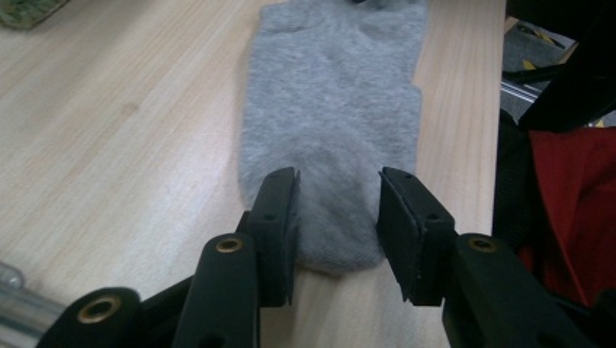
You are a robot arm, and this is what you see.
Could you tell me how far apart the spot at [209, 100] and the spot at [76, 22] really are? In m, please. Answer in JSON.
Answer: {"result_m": 0.065}
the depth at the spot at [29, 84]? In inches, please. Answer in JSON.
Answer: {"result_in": 4.5}
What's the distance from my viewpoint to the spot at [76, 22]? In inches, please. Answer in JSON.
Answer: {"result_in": 5.1}
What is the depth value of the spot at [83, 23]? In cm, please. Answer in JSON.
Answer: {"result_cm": 12.9}
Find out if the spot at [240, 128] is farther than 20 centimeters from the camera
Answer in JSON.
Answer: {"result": false}
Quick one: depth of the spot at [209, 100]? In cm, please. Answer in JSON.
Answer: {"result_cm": 12.7}
